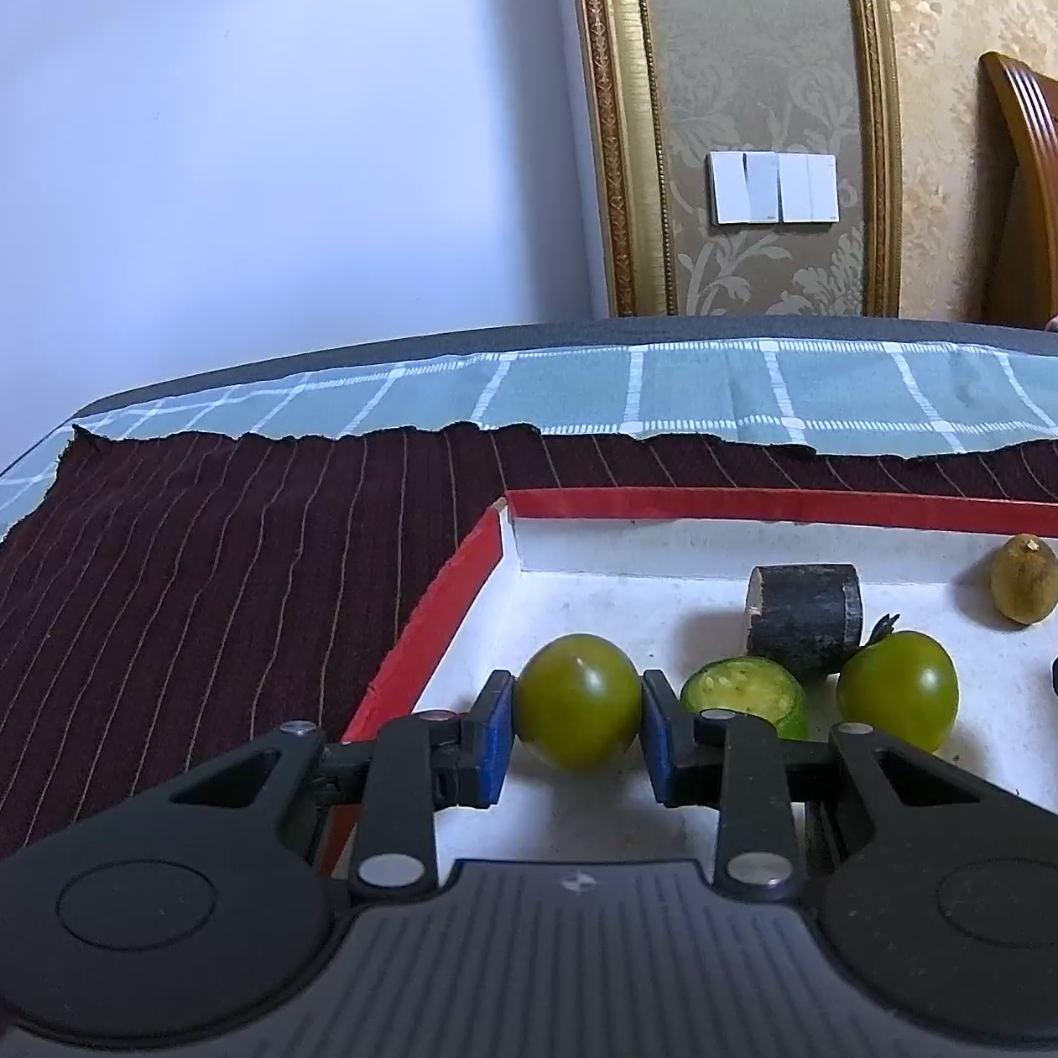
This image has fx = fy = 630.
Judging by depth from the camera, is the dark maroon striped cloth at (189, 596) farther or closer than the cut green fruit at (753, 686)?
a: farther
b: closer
a
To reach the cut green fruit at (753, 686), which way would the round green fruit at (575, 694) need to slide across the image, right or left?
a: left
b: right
b
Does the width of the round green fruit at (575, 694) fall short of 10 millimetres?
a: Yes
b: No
b
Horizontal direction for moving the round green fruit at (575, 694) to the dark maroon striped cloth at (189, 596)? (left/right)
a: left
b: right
a
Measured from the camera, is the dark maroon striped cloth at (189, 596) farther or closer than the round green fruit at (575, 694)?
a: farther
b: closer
a
